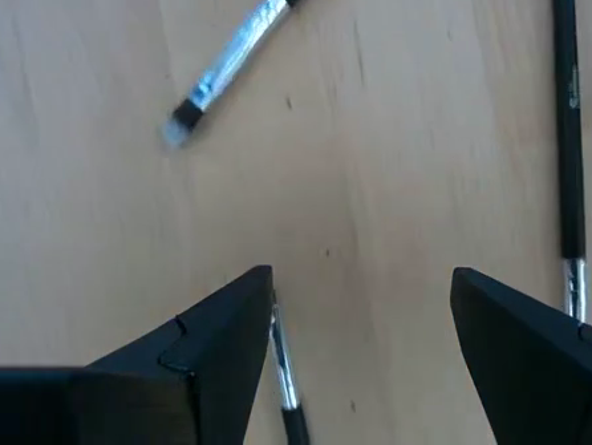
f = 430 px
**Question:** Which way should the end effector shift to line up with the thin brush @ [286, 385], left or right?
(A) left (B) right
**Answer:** A

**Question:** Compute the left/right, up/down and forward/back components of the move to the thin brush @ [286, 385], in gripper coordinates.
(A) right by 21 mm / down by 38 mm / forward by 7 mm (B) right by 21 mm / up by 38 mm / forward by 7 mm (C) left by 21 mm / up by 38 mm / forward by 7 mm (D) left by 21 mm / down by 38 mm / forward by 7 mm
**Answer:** D

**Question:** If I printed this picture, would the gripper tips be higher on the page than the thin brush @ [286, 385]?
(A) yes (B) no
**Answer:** A

